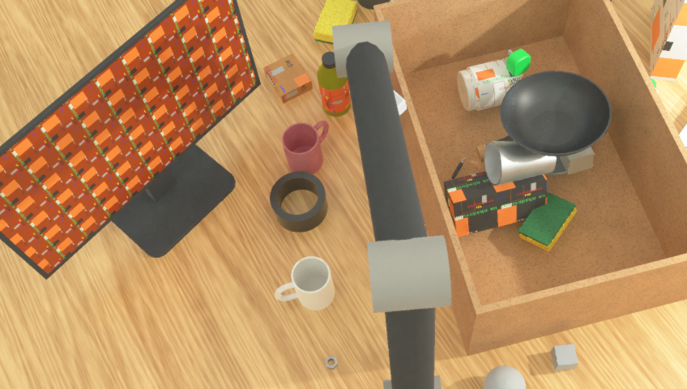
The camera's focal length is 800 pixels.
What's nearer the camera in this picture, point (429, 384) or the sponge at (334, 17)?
point (429, 384)
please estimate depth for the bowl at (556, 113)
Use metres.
1.40 metres
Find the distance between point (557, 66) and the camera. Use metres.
1.61 metres
